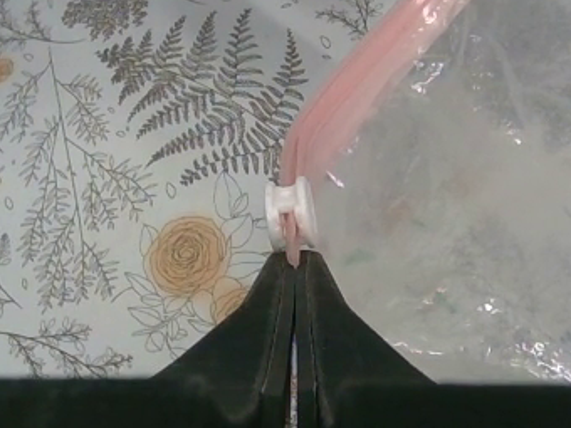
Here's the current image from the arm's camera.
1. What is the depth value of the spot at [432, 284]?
Around 278 mm
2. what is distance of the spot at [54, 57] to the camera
Around 375 mm
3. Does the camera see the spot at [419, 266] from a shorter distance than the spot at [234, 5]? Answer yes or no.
Yes
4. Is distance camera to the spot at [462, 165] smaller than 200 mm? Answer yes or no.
No
